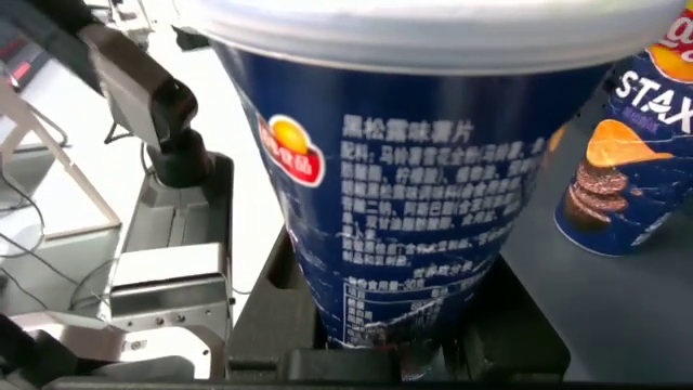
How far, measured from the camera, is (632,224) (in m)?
0.242

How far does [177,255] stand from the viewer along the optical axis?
18.25 inches

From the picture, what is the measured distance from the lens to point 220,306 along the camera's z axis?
1.470ft

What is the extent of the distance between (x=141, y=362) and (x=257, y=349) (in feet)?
1.272

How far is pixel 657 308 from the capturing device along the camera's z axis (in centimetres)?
23.9

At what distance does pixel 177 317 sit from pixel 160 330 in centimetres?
3.1

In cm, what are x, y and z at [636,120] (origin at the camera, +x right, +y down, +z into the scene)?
(17.3, -4.4, 21.2)

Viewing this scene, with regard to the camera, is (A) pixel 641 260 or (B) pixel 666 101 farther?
(A) pixel 641 260

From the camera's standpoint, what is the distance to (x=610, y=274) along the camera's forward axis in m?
0.258

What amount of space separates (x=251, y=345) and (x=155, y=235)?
478 millimetres

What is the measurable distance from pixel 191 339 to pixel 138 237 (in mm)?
174

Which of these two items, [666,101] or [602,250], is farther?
[602,250]

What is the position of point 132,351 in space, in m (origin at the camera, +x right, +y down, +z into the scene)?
(-0.229, 0.168, 0.378)

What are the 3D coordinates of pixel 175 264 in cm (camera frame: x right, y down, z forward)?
(-21.8, 9.0, 45.4)

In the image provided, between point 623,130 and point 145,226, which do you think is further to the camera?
point 145,226

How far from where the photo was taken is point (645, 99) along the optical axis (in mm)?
205

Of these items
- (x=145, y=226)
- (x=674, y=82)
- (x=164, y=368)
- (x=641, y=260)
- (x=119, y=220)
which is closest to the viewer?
(x=674, y=82)

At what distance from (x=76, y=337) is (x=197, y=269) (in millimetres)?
140

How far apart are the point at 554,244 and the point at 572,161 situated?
10.9 cm

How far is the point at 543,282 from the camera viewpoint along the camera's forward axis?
0.838ft

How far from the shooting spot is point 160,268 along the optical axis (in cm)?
45.0

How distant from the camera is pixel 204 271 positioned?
451mm

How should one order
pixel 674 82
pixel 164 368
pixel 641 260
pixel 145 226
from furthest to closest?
pixel 145 226 > pixel 164 368 > pixel 641 260 > pixel 674 82
